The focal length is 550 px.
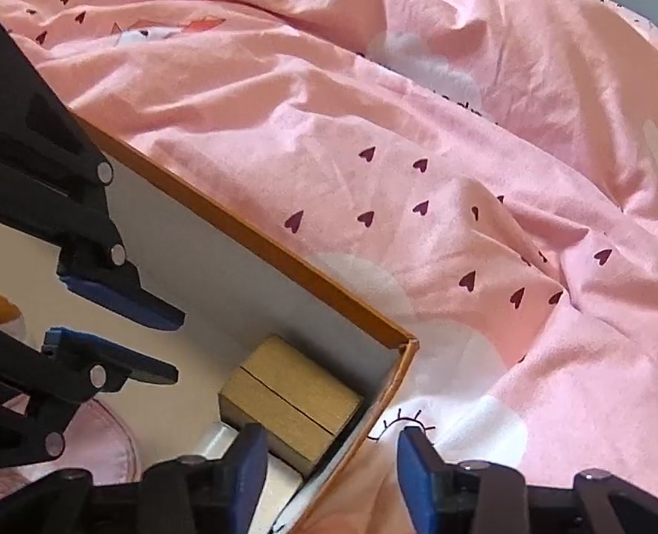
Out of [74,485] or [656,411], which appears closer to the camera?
[74,485]

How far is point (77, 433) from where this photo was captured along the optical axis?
23.6 cm

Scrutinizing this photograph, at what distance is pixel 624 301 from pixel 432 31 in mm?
317

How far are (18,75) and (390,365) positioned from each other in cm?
19.2

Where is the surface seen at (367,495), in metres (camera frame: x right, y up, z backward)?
(0.021, -0.126, -0.287)

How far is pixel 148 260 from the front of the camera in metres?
0.324

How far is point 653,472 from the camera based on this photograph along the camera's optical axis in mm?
222

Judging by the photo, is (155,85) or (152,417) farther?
(155,85)

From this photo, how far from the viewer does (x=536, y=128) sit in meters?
0.479

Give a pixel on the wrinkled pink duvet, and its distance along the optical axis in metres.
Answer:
[492,164], 0.448 metres

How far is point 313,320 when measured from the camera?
0.262 meters

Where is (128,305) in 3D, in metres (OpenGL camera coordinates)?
(-0.072, -0.013, -0.190)

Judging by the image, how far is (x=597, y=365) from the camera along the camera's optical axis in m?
0.290

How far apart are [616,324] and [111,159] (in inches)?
13.09

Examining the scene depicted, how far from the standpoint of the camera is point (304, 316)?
26.3 cm

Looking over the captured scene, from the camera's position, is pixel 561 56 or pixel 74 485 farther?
pixel 561 56

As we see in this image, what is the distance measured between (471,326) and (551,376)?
6.0 cm

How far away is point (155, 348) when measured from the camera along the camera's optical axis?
0.317m
